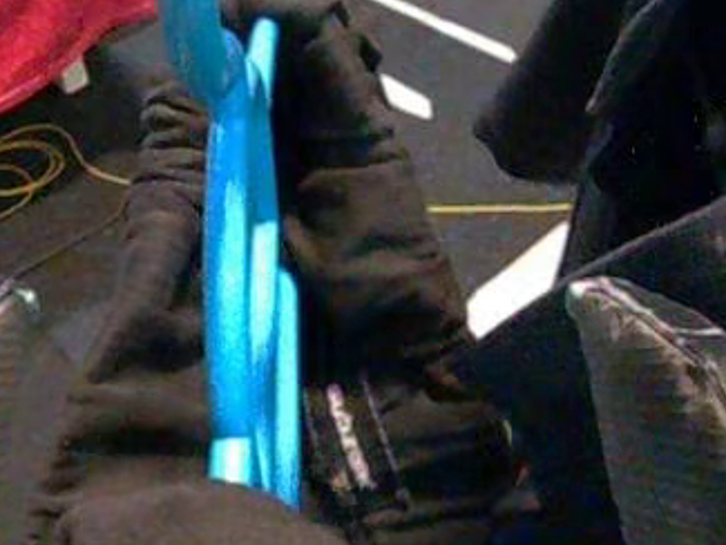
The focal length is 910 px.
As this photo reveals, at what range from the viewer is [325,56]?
0.735ft

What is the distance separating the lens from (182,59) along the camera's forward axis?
134mm

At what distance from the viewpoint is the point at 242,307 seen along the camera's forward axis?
168 mm

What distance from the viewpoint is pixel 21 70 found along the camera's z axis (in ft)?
3.69

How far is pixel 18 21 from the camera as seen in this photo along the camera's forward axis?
3.641 feet

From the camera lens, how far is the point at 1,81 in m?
1.11

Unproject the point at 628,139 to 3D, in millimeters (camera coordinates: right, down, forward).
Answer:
(81, -41, 292)

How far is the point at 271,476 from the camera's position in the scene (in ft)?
0.58

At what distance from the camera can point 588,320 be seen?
114 millimetres

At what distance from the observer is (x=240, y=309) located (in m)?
0.17
